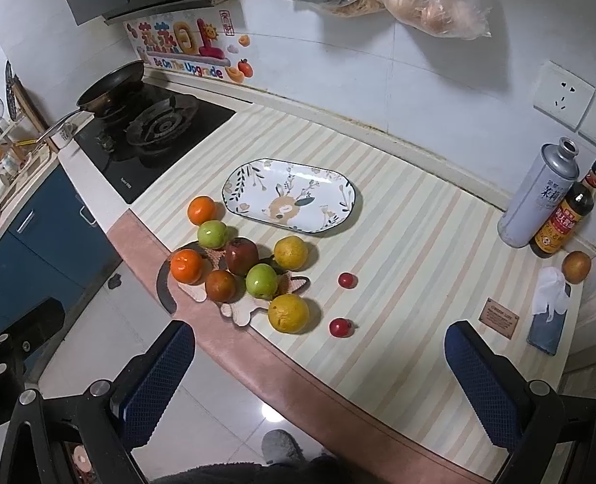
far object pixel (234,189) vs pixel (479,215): pixel (234,189)
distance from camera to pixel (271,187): 25.3 inches
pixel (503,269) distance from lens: 18.8 inches
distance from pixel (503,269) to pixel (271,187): 19.9 inches
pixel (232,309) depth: 20.4 inches
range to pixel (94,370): 49.6 inches
